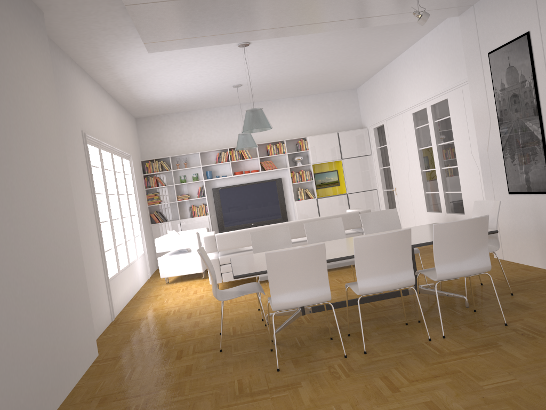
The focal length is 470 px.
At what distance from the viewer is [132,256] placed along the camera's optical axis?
8420 millimetres

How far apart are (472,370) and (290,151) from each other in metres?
8.55

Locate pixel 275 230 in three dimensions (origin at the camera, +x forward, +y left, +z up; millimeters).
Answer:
(5687, -35, -424)

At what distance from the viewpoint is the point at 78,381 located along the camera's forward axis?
412 centimetres

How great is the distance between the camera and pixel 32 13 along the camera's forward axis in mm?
4428

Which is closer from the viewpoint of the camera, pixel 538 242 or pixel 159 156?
pixel 538 242

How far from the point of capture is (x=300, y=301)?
12.1ft

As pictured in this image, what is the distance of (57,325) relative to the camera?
12.6ft

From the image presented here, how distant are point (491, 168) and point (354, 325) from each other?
124 inches

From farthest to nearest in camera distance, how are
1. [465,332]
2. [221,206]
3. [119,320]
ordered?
1. [221,206]
2. [119,320]
3. [465,332]

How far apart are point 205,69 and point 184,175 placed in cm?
381

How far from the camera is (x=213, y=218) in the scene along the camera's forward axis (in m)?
11.1

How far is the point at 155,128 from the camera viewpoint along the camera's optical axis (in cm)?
1108

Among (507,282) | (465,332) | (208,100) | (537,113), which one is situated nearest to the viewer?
(465,332)

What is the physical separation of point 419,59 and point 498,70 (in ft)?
8.34

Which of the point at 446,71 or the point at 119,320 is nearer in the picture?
the point at 119,320

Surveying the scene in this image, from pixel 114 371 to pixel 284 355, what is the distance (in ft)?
5.11

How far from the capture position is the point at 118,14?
16.6ft

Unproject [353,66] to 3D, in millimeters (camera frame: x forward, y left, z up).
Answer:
(9181, -1558, 2495)

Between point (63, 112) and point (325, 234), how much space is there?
340 centimetres

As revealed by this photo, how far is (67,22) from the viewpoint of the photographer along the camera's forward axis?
509 centimetres

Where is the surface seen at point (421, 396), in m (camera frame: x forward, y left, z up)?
(2.91, -0.91, -1.24)

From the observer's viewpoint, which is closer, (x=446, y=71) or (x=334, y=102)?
(x=446, y=71)
